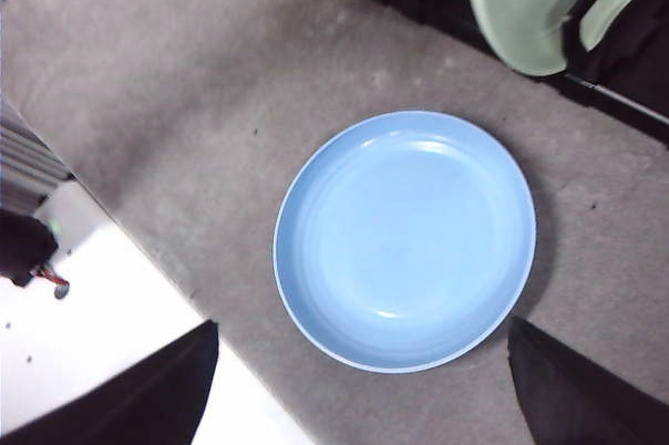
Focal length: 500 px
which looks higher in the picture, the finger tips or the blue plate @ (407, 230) The blue plate @ (407, 230)
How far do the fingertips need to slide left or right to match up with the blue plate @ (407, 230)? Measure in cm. Right 3.3 centimeters
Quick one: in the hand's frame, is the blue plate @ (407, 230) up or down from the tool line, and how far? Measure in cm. Down 7.8 centimeters
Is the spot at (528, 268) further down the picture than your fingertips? No
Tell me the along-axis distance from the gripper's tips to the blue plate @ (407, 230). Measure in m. 0.250 meters
